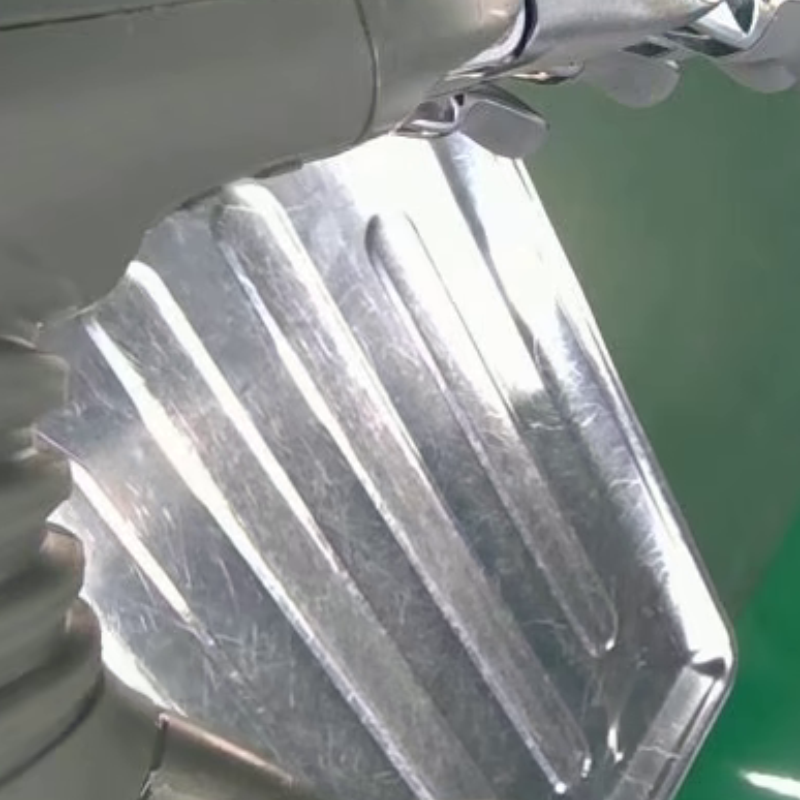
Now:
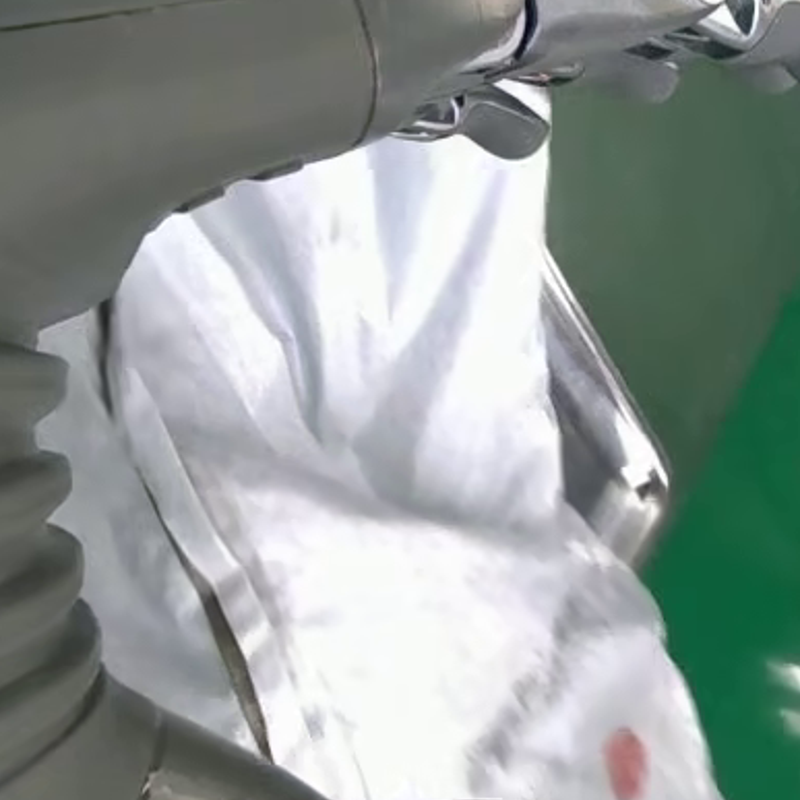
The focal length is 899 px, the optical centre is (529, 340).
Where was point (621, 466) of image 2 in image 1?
[692, 649]
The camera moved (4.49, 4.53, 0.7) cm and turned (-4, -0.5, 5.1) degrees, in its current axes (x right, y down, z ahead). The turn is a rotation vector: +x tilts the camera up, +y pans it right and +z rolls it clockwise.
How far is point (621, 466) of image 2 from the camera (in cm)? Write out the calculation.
Same point in image 1: (692, 649)
Lens distortion: small
Corrected for the turn = (692, 649) rotated by (4, 0.5, -5.1) degrees = (720, 565)
Shift in x = 720 - 621 = 99 px
Pixels from centre = 720 - 529 = 191 px
Depth = (focal length * move right - pixels from centre * move ahead) / shift = (899 * 4.49 - 191 * 0.7) / 99 = (4036.51 - 133.7) / 99 = 3902.81 / 99 = 39.4 cm
